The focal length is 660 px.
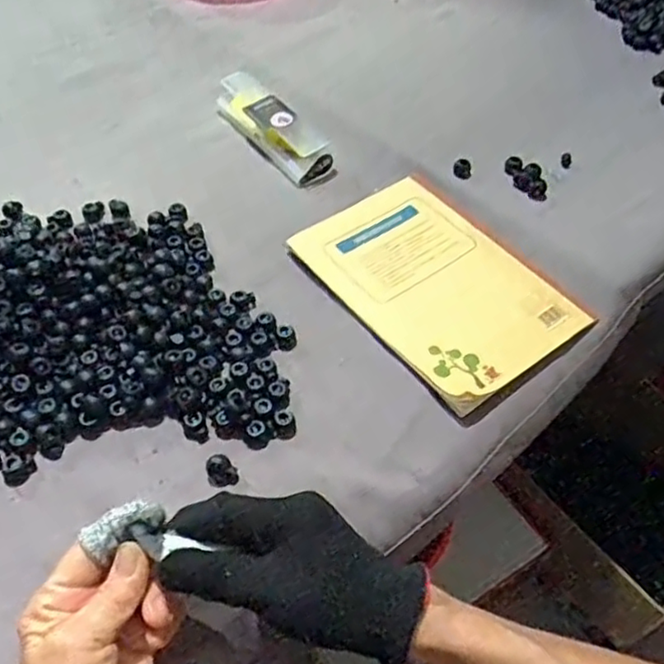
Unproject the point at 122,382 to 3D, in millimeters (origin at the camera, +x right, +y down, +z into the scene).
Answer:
(-143, 34, 451)

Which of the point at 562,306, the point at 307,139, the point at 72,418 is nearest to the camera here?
the point at 72,418

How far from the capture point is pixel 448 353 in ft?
1.566

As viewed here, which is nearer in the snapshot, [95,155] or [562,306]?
[562,306]

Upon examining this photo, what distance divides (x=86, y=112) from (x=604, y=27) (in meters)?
0.593

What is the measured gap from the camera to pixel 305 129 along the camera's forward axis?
63.1cm

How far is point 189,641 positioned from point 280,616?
0.063 meters

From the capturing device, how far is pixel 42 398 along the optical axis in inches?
17.49

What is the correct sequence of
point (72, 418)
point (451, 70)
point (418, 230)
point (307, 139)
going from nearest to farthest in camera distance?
point (72, 418), point (418, 230), point (307, 139), point (451, 70)

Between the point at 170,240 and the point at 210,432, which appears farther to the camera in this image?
the point at 170,240

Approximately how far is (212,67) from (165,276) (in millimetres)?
337

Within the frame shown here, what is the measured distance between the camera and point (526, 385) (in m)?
0.467

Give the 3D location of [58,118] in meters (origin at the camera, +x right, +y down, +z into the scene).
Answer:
(-0.282, -0.220, 0.682)

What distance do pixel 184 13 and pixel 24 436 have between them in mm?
582

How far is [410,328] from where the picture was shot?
49.6 cm

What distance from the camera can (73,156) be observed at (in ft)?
2.136

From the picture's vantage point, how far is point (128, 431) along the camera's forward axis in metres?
0.440

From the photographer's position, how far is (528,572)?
2.717ft

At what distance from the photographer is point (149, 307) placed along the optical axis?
0.483m

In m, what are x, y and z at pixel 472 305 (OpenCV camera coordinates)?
(0.108, -0.021, 0.510)

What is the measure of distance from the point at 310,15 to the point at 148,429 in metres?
0.600

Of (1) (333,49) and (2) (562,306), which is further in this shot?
(1) (333,49)

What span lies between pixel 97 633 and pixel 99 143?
19.79 inches
